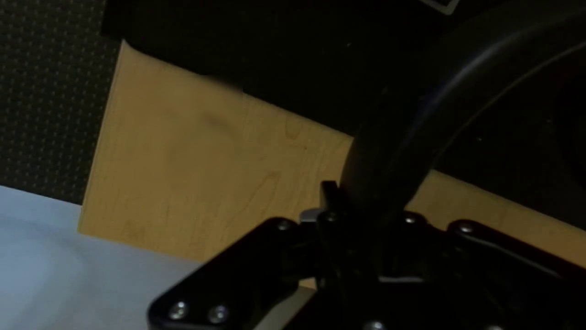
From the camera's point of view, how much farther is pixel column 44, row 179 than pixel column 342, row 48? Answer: Approximately 0.643 m
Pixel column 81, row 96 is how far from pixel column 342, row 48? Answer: Approximately 0.841 m
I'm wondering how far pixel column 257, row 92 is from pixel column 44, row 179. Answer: Approximately 0.910 m
